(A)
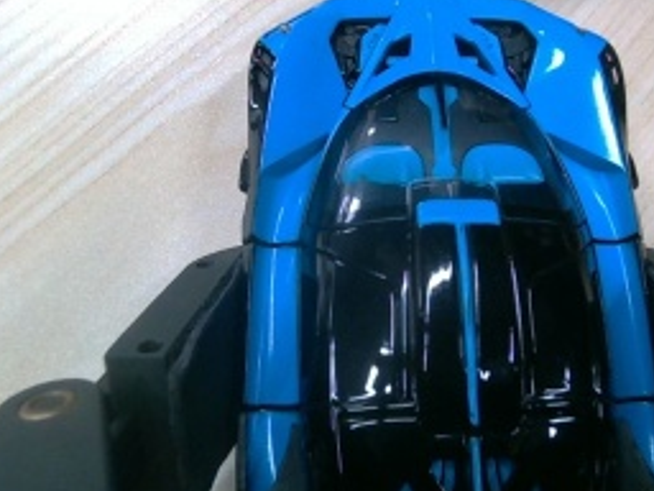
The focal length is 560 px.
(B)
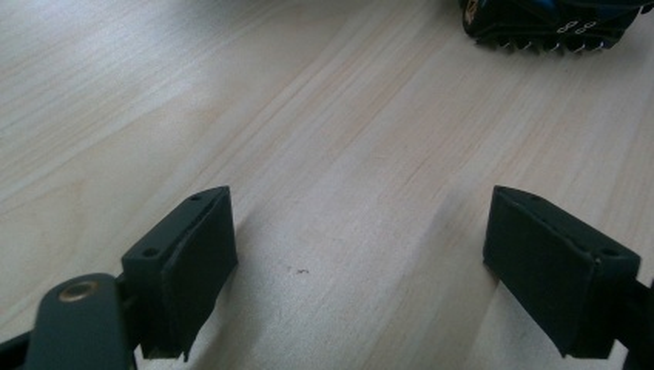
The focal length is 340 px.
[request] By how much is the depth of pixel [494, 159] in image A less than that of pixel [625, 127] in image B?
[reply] 4.8 cm
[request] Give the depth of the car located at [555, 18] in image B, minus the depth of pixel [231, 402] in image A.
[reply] 4.6 cm
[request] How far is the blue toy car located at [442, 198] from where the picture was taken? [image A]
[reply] 7.6 cm
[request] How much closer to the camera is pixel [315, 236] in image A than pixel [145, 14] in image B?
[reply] 7.8 cm
